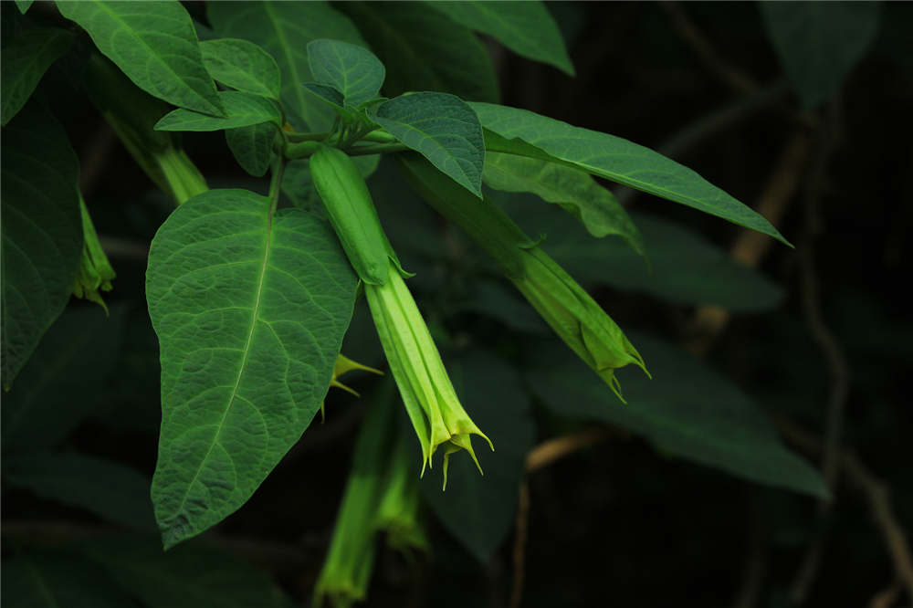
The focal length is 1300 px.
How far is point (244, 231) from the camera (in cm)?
55.2
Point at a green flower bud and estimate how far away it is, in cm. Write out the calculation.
Position in the image: (530, 272)
Edge pixels: (403, 153), (649, 374)
Apparent span = √((649 − 403)² + (374 − 153)²) = 331 px
Physical span ≈ 15.1 cm
Depth = focal length × physical span ÷ apparent span = 1300 × 15.1 ÷ 331 = 59.3 cm
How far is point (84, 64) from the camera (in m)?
0.63
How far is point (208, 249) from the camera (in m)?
0.54
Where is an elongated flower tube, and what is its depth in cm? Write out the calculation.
Position in the image: (394, 310)
Edge pixels: (323, 146), (479, 469)
Apparent span = √((479 − 323)² + (469 − 146)²) = 359 px
Physical span ≈ 15.3 cm
Depth = focal length × physical span ÷ apparent span = 1300 × 15.3 ÷ 359 = 55.4 cm
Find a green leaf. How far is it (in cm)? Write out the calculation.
Position in the image: (239, 346)
Edge pixels: (198, 532), (267, 198)
Apparent span = √((267 − 198)² + (532 − 198)²) = 341 px
Physical span ≈ 13.7 cm
Depth = focal length × physical span ÷ apparent span = 1300 × 13.7 ÷ 341 = 52.2 cm
